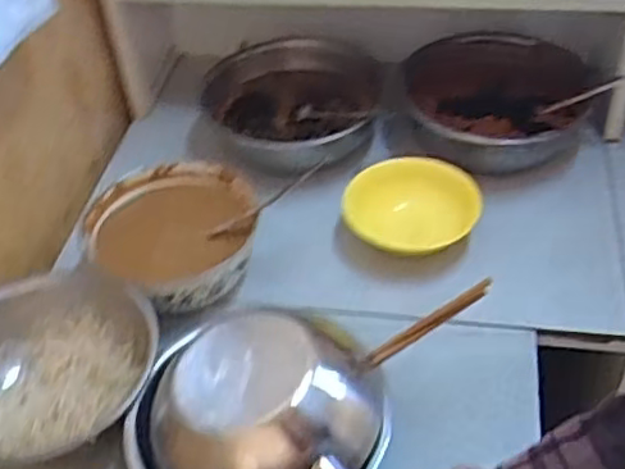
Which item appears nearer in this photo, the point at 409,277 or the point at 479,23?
the point at 409,277

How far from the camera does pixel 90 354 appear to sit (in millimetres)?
851

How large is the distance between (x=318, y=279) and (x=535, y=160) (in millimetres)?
315

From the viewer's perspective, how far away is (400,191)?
0.985 m

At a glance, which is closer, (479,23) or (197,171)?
(197,171)

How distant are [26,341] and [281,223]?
325 mm

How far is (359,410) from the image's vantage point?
2.326ft

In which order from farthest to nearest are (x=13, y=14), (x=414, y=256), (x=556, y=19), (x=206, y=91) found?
(x=206, y=91) > (x=556, y=19) > (x=414, y=256) > (x=13, y=14)

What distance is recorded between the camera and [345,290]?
91.8 cm

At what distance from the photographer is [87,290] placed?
2.756 ft

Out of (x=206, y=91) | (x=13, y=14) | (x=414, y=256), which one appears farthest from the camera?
(x=206, y=91)

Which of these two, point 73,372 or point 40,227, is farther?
point 40,227

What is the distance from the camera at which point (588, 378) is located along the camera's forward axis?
2.907 ft

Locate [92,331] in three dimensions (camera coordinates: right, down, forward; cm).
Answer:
(-23.8, 10.5, 84.8)

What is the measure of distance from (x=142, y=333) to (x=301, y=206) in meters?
0.257

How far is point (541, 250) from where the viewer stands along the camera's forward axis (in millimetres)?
932

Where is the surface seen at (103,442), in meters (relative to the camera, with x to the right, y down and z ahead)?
(-0.196, 0.194, 0.731)

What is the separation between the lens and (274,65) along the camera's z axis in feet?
3.835

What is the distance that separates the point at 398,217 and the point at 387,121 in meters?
0.128

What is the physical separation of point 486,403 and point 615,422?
379 mm

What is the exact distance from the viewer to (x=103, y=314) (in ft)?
2.766

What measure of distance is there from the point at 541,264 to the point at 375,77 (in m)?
0.407

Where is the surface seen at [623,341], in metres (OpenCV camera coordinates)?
(0.341, 0.117, 0.854)
